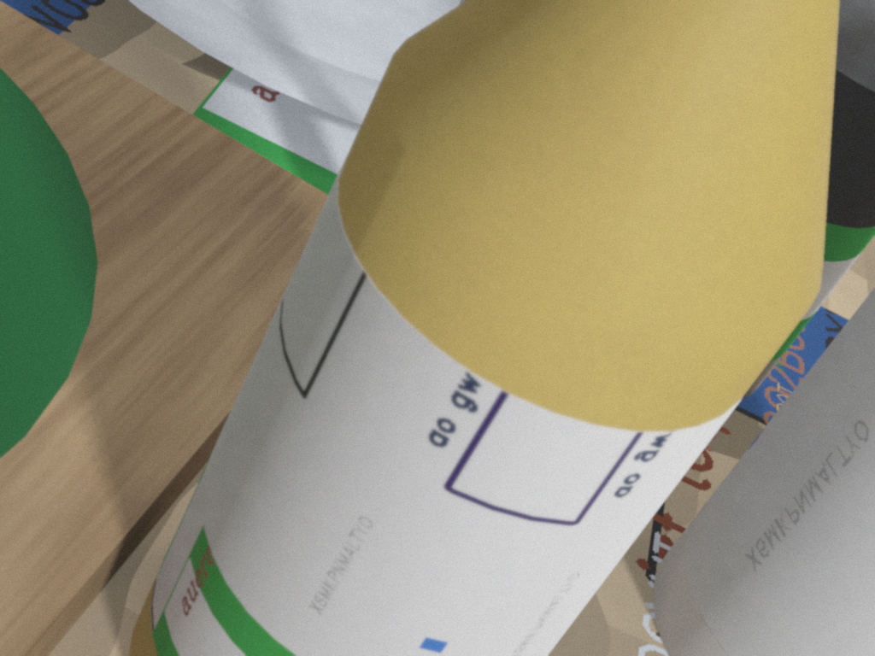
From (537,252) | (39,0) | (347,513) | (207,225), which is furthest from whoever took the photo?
(39,0)

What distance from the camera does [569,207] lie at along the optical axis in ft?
0.552

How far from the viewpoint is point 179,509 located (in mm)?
288

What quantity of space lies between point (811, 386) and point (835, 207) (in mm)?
75

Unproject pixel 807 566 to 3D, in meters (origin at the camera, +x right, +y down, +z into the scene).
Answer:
(0.072, 0.047, 0.281)

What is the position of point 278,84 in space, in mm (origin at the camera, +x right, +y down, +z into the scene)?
(-43, -66, 388)

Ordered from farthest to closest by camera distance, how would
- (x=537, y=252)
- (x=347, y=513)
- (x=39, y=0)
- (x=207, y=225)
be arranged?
(x=39, y=0) → (x=207, y=225) → (x=347, y=513) → (x=537, y=252)

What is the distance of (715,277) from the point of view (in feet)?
0.565

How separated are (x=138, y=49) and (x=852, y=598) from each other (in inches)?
9.66

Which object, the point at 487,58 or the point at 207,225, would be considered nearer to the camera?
the point at 487,58

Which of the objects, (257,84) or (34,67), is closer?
(34,67)

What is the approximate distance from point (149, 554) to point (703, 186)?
0.151 m

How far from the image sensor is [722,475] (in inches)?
14.53

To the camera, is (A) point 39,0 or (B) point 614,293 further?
(A) point 39,0

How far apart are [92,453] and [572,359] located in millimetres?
125

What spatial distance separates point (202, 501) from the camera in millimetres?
231

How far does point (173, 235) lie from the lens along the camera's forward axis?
12.77 inches

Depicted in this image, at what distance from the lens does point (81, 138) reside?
337mm

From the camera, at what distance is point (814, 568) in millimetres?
280

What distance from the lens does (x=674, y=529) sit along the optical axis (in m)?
0.346

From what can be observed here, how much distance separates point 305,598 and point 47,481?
0.071 meters

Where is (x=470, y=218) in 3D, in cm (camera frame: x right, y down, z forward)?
(0.4, -1.3, 17.1)

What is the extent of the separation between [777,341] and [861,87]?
0.534 ft
